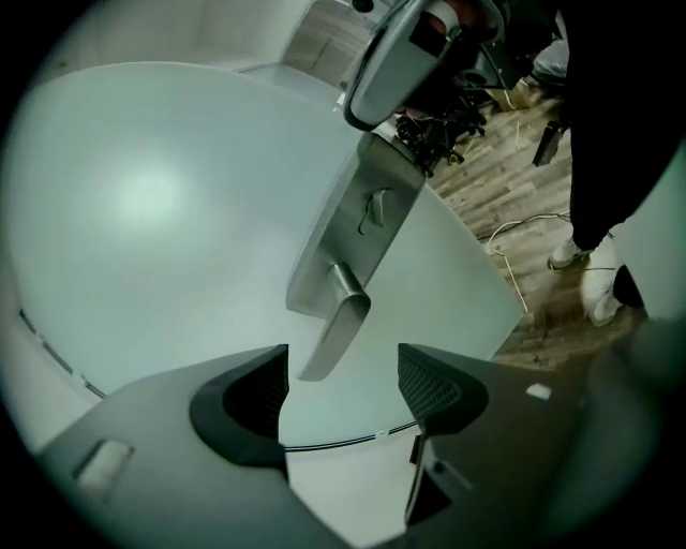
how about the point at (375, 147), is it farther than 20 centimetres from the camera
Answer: No.
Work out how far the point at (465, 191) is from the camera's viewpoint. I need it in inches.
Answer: 42.2 inches.
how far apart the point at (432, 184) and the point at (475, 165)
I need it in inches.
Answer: 17.9 inches.
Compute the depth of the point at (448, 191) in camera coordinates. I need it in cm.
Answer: 121.5 centimetres.
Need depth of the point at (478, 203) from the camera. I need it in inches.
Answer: 38.1 inches.
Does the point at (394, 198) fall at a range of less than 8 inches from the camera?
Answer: Yes.
